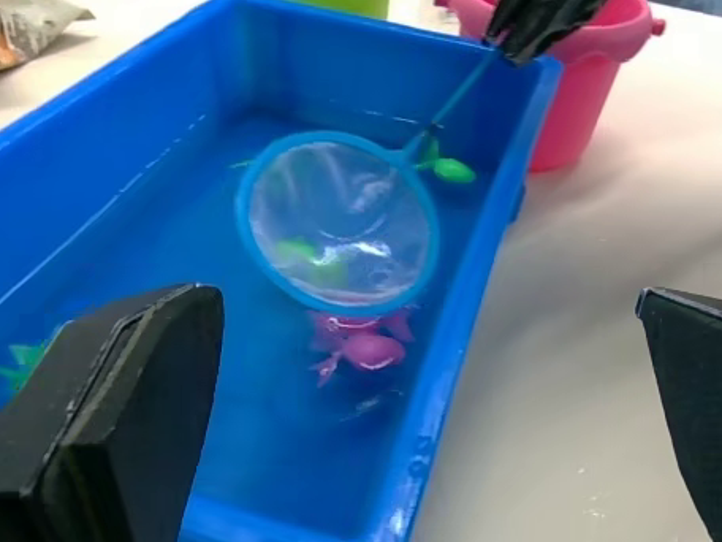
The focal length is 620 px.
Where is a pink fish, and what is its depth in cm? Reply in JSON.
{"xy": [369, 351], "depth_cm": 21.5}
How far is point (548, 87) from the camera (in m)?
0.249
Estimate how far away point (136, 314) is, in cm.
7.3
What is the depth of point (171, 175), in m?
0.306
